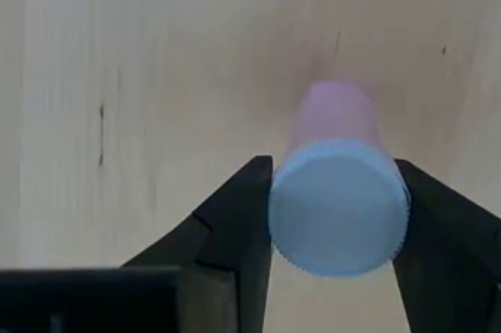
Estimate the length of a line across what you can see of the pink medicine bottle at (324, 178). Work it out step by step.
Real size ≈ 2.3 cm
Edge pixels: (273, 178), (402, 178)
Apparent size = 402 - 273 = 129 px
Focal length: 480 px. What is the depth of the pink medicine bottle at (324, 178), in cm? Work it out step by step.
Distance from the camera = focal length * real size / apparent size = 480 * 2.3 / 129 = 8.6 cm
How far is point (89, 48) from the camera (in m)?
0.150
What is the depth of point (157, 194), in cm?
16.2
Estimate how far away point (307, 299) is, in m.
0.171
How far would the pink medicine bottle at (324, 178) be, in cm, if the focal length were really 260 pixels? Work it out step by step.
Distance from the camera = focal length * real size / apparent size = 260 * 2.3 / 129 = 4.6 cm
